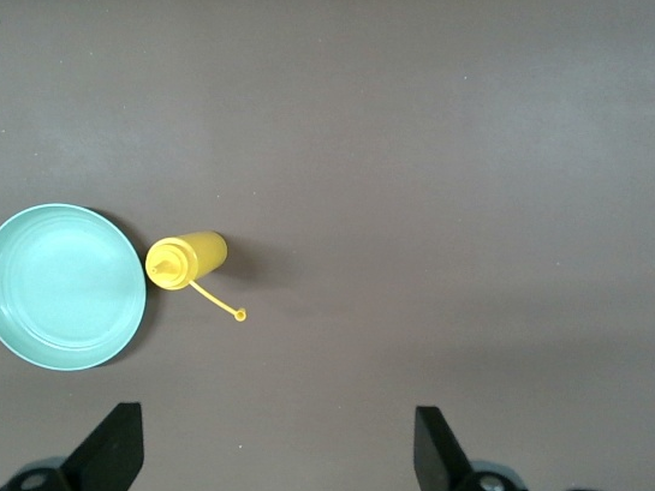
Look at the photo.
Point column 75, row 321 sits 22 inches from the camera.
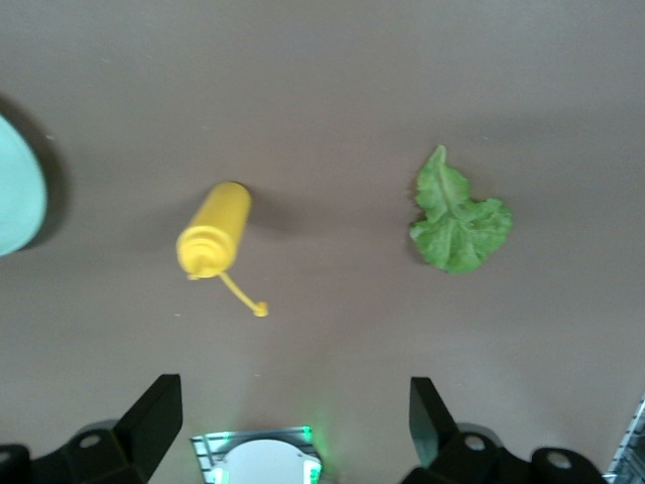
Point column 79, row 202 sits 18 inches from the camera.
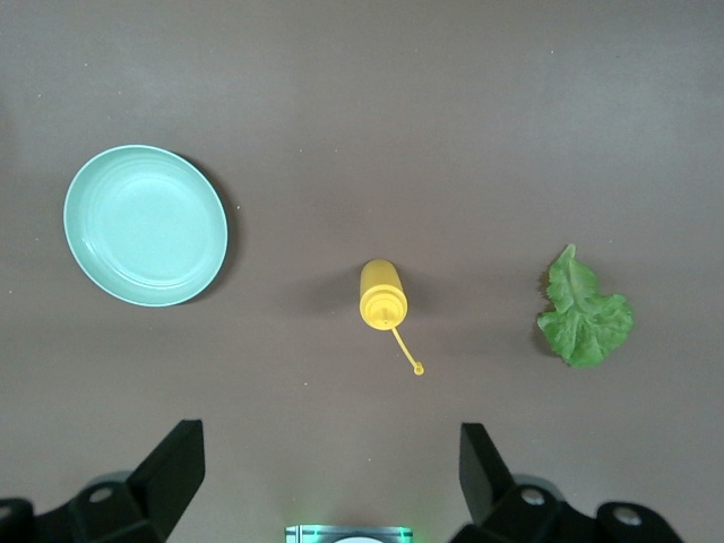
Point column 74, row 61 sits 20 inches from the camera.
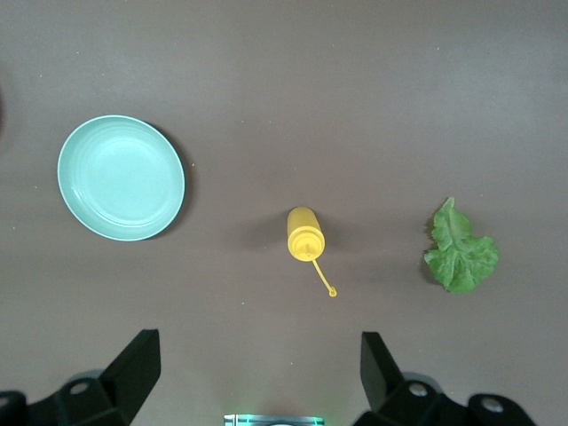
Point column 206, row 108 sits 21 inches from the camera.
